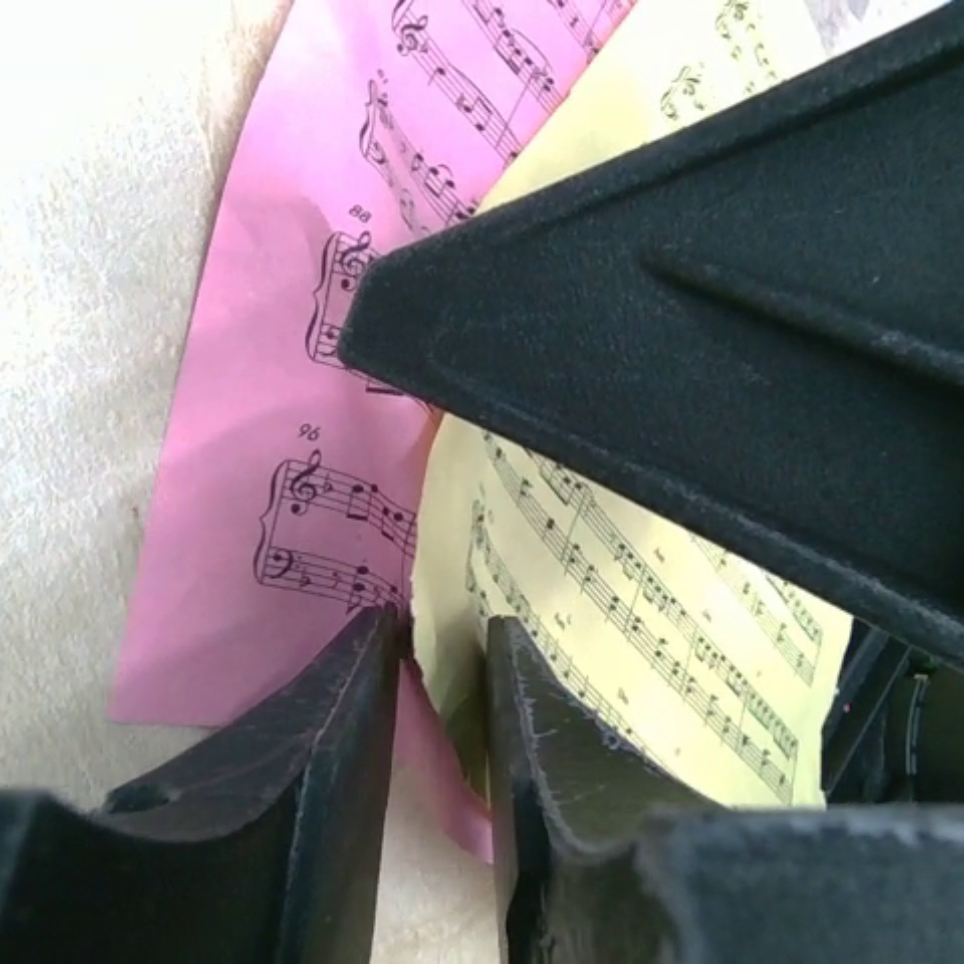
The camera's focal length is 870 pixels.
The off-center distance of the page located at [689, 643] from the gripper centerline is 6.0 centimetres to the right.
